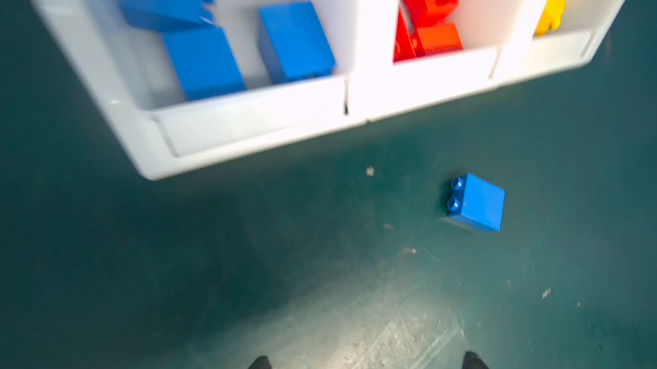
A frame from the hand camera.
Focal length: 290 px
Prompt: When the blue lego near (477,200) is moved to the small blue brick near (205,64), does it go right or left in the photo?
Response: left

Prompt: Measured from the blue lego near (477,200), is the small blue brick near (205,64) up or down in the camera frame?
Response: up

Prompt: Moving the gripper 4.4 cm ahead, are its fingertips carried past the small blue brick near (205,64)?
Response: no

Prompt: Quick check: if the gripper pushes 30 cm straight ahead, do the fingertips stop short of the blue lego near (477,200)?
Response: no

